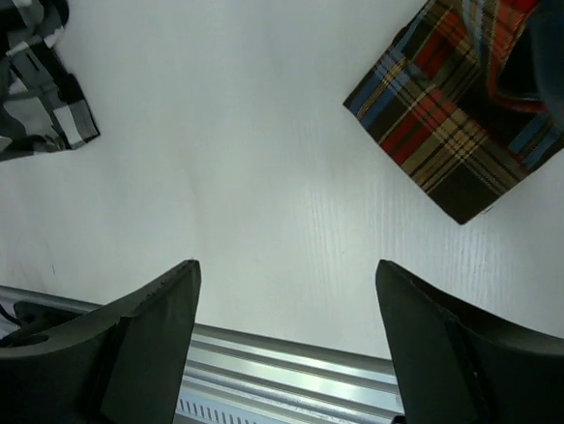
The counter located at (268,174) has a depth from the camera of 333 millimeters.
Point (531,349) has a depth from the camera of 60 millimeters.
Point (270,287) has a depth from the camera of 365 millimeters.
Point (177,408) has a depth from the camera of 481 millimeters.
Point (394,384) has a depth from the camera of 329 millimeters.
